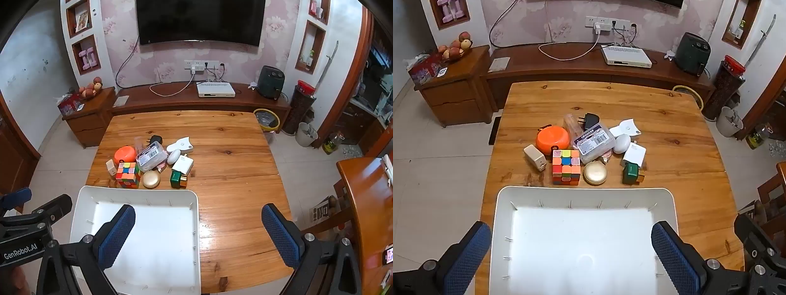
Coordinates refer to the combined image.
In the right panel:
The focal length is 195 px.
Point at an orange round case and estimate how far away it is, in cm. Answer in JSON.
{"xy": [553, 139], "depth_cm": 41.9}
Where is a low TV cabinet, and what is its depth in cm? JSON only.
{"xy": [569, 64], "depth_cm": 111.7}
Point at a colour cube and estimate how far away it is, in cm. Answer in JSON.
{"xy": [566, 167], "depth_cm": 37.6}
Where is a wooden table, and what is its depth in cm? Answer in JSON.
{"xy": [663, 121], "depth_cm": 51.5}
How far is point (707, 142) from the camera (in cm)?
48.6
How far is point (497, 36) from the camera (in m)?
1.175
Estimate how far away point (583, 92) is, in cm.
56.0
